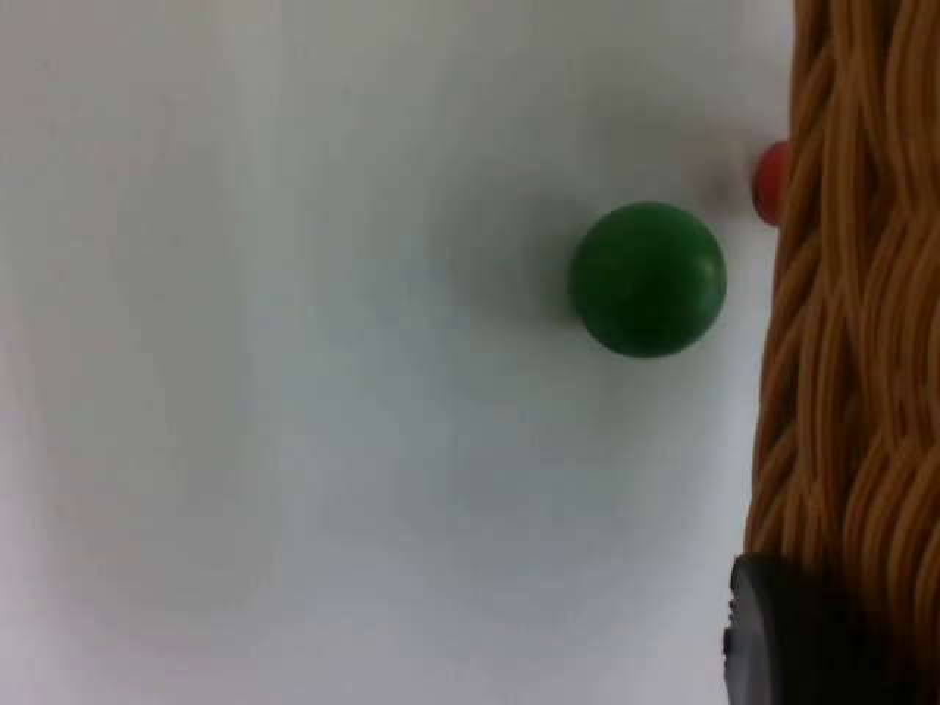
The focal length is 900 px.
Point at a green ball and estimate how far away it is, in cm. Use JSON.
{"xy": [648, 279], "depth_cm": 25.4}
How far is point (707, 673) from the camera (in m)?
0.34
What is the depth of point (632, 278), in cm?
25.5
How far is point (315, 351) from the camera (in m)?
0.24
